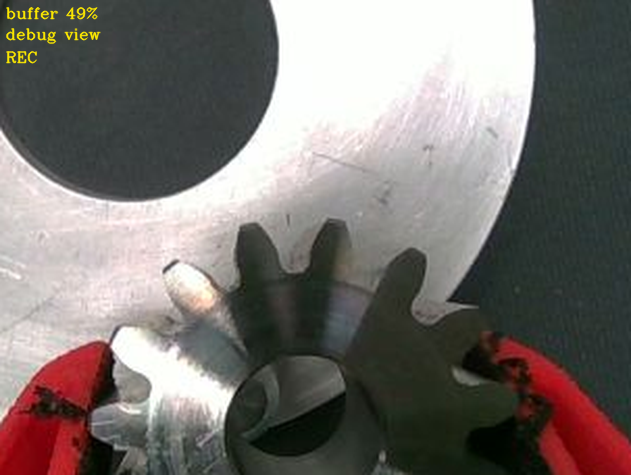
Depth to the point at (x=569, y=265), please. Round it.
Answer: ~15 centimetres.
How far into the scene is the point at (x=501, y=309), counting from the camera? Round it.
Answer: ~15 centimetres.
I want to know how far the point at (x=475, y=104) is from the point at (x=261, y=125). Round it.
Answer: ~4 centimetres.
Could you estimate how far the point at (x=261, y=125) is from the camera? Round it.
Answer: ~14 centimetres.
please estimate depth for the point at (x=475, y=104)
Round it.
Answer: ~14 centimetres.
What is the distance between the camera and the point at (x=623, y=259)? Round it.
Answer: ~16 centimetres.
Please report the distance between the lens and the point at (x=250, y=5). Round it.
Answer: ~14 centimetres.
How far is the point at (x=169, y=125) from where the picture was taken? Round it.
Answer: ~14 centimetres.
